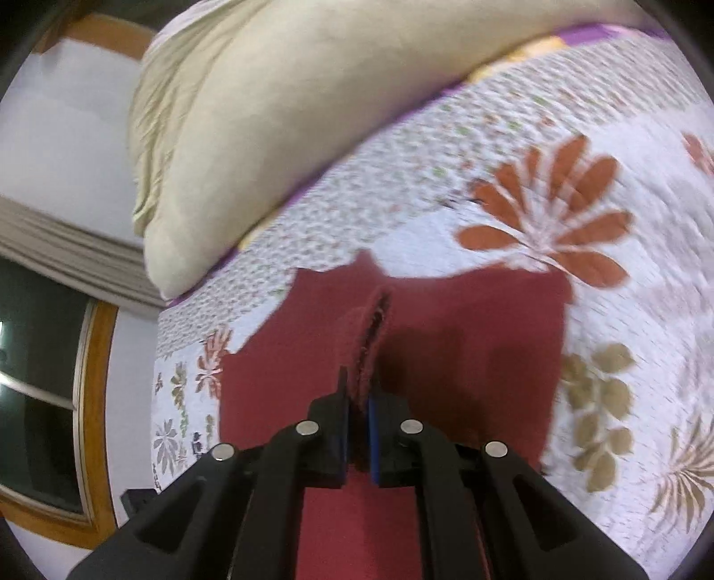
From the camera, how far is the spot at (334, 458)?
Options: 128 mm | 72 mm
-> 72 mm
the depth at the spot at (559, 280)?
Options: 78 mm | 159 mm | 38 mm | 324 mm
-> 159 mm
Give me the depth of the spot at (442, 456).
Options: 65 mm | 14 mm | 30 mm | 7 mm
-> 65 mm
